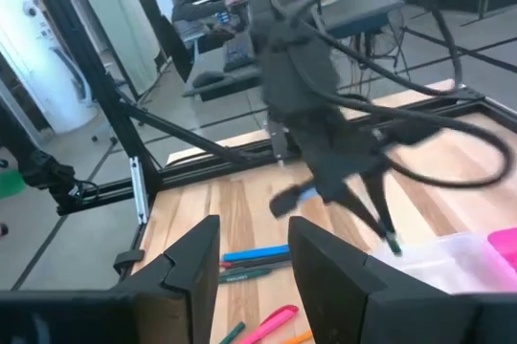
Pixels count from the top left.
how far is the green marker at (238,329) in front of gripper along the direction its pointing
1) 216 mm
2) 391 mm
1) 216 mm
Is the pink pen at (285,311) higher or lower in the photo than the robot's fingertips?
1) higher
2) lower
2) lower
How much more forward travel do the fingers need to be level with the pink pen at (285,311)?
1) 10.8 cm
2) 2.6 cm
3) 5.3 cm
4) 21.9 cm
4) 21.9 cm
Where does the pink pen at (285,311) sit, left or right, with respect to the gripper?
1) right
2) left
1) right
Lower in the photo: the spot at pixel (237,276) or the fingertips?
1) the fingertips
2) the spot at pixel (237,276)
2) the spot at pixel (237,276)
